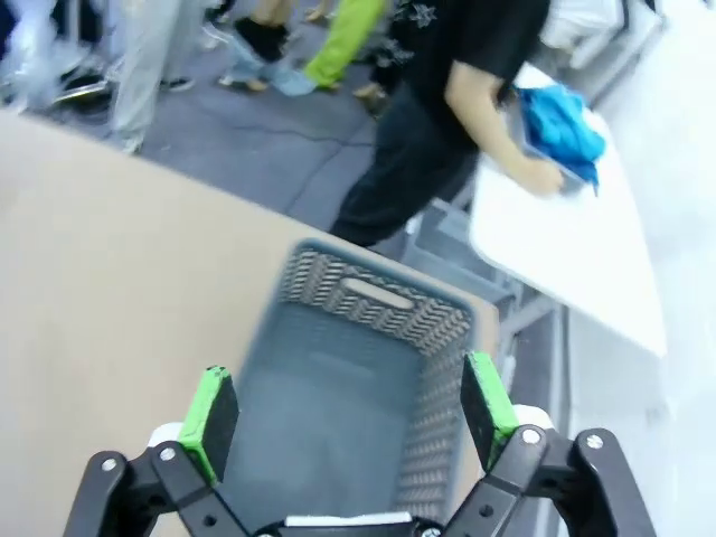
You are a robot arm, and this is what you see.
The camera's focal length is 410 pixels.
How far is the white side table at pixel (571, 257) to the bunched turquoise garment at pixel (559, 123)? 13.4 inches
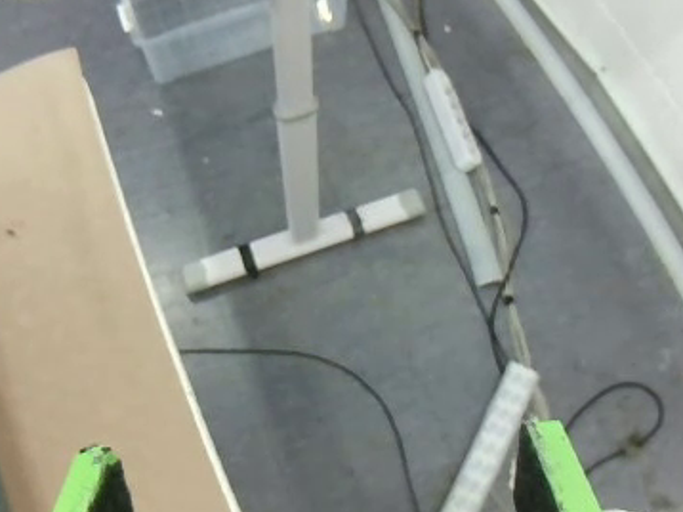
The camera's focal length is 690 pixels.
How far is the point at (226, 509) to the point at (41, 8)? 69.0 inches
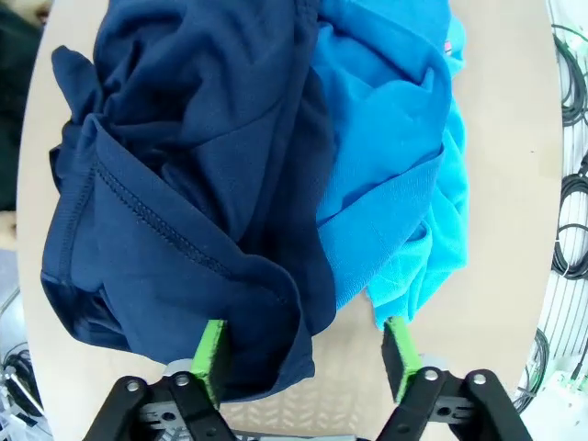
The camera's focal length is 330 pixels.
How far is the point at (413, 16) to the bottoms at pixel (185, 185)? 6.9 inches
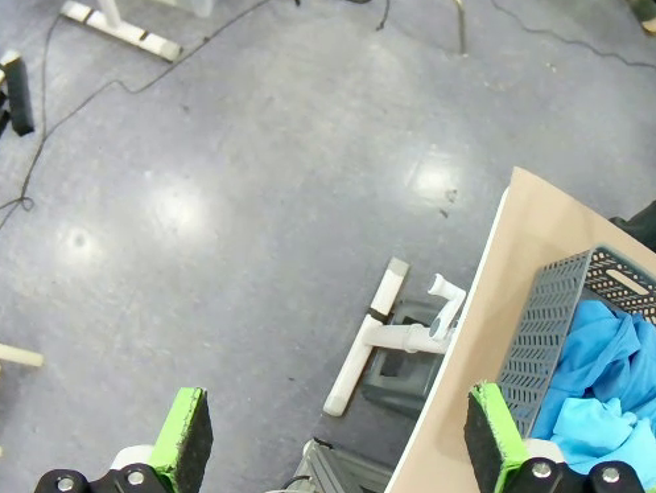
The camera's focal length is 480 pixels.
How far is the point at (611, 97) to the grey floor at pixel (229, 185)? 64.3 inches
